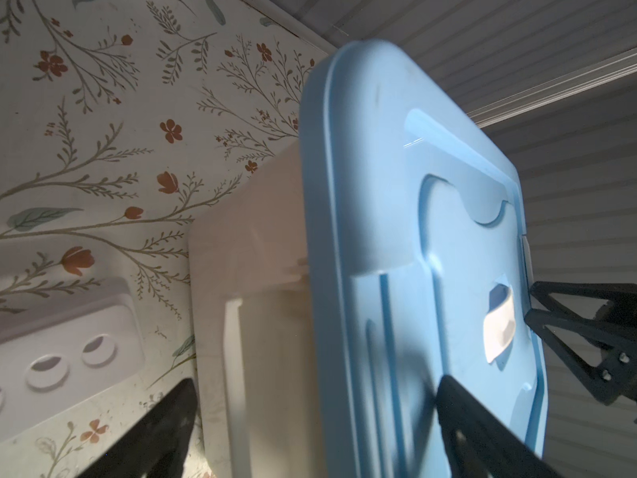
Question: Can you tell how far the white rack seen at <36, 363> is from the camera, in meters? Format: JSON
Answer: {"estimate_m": 0.114}

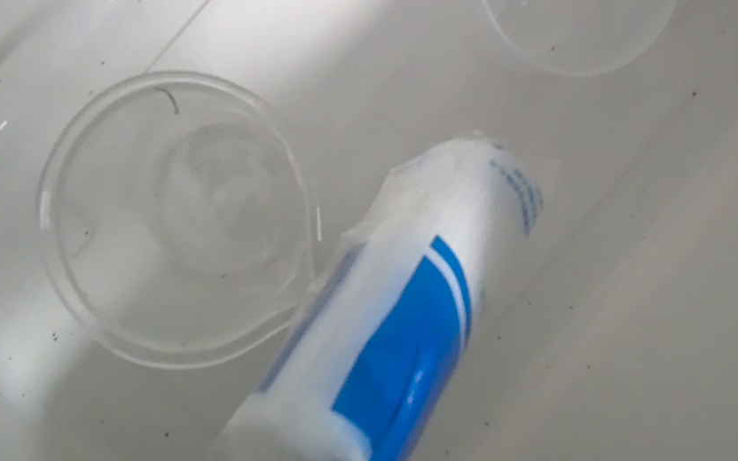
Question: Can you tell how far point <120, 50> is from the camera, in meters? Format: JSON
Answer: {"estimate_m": 0.180}

